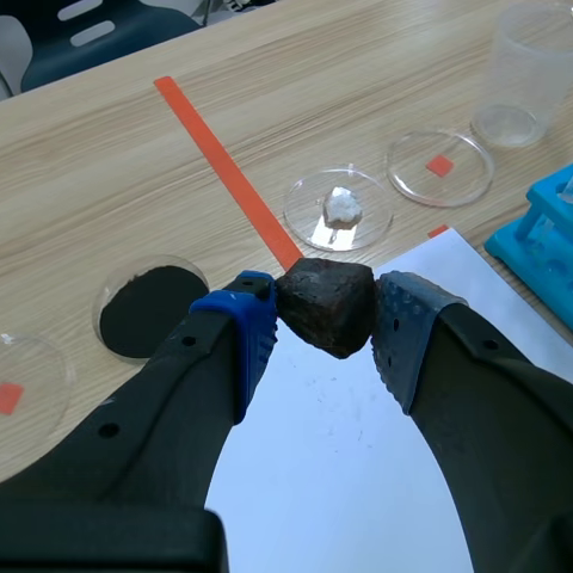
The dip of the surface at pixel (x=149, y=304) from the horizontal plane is 1 deg.
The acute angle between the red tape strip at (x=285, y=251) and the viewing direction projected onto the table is 26 deg.
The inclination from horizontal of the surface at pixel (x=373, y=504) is 0 deg.
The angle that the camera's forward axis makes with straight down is 32 deg.
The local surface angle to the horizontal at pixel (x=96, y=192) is 0 deg.
